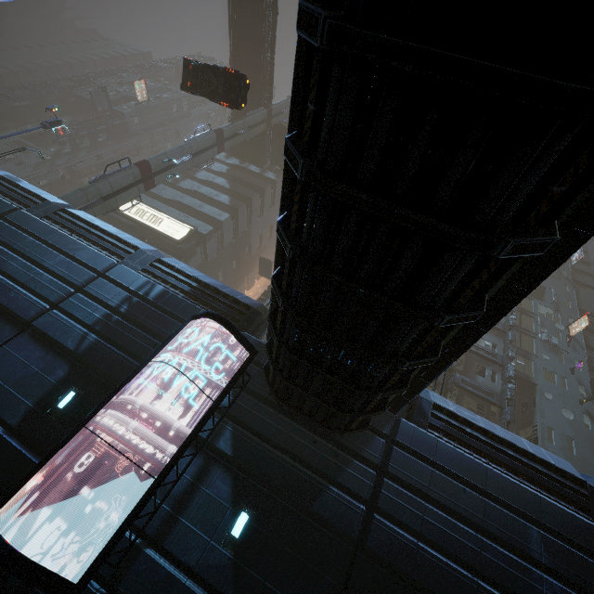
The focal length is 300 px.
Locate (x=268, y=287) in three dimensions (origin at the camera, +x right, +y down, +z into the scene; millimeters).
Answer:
(-2789, -960, 29266)

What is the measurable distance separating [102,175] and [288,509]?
22654mm

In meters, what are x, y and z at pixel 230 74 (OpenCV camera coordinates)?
(-3.60, -12.07, 16.12)

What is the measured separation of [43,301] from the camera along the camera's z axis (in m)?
10.7

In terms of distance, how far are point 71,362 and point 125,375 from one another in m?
1.90

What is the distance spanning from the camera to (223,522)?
7.35m

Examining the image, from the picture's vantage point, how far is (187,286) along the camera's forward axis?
41.2 ft

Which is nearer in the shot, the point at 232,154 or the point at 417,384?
the point at 417,384

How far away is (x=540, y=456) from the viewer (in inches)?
387

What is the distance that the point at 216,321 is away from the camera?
9352 mm

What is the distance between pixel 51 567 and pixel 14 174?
49.7 metres

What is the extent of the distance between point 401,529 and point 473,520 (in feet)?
6.54

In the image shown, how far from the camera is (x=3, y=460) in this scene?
24.2 ft

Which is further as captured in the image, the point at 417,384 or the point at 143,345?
the point at 143,345

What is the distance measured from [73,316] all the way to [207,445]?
657 centimetres

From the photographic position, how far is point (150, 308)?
10.9 metres

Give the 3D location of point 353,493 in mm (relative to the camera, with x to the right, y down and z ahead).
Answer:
(1507, 5267, 7969)

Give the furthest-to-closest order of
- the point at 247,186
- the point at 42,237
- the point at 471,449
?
the point at 247,186 → the point at 42,237 → the point at 471,449

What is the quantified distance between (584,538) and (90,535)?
491 inches

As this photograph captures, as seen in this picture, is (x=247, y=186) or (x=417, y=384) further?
(x=247, y=186)

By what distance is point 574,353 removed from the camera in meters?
29.0

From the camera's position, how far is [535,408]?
989 inches

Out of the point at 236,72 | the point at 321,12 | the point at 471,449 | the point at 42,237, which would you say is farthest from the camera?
the point at 236,72
